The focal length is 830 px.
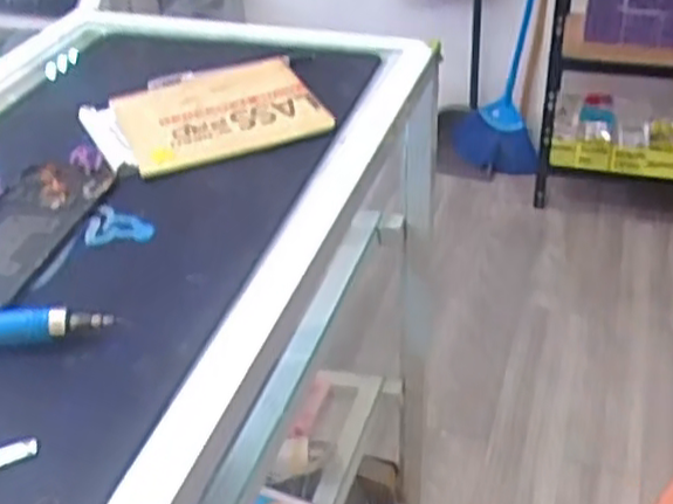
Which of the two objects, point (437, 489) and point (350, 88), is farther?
point (437, 489)

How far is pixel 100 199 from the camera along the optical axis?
1.982 feet

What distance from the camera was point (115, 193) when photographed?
612 millimetres

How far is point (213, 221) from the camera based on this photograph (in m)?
0.569

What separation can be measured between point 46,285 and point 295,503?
0.497 metres

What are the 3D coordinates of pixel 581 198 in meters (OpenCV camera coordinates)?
(0.721, -0.159, 2.439)

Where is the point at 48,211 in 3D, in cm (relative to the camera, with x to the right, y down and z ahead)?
(-20.9, -3.0, 60.1)

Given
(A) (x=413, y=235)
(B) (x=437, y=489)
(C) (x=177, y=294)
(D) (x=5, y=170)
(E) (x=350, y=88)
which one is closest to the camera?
(C) (x=177, y=294)

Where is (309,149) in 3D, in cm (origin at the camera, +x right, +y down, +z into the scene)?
(-2.1, -8.1, 65.2)

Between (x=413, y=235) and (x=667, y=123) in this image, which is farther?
(x=667, y=123)

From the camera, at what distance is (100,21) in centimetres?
101.7

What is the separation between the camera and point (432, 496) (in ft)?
5.509

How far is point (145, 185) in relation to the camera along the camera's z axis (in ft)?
2.024

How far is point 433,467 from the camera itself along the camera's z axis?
1.733m

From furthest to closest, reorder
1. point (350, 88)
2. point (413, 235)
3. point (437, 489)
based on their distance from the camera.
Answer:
1. point (437, 489)
2. point (413, 235)
3. point (350, 88)

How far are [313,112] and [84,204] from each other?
200 mm

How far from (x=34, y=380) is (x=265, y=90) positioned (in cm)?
36.1

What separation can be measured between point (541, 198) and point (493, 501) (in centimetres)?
105.5

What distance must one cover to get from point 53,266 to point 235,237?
0.398 ft

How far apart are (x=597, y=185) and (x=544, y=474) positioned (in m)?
1.017

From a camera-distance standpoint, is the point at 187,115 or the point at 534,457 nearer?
the point at 187,115

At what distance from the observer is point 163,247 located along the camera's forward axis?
552 millimetres

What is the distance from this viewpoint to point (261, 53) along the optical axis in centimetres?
94.8
